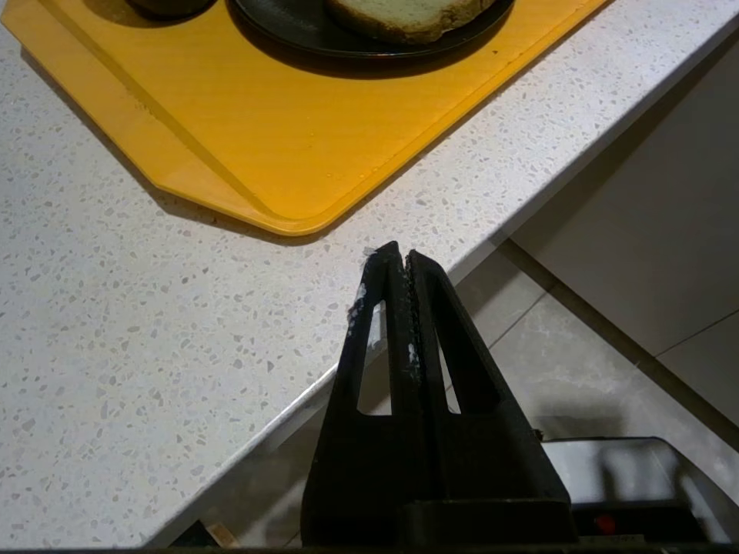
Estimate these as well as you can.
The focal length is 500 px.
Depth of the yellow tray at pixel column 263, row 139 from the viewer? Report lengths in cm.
28.6
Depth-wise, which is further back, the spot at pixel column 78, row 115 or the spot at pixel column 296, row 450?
spot at pixel column 296, row 450
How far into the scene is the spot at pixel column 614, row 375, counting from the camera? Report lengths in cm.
108.6
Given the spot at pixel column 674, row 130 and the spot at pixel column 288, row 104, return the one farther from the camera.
spot at pixel column 674, row 130
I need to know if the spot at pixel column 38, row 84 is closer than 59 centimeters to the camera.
yep
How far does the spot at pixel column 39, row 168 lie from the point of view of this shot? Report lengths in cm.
28.0
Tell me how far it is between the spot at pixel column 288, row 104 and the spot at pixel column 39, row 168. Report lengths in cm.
14.7
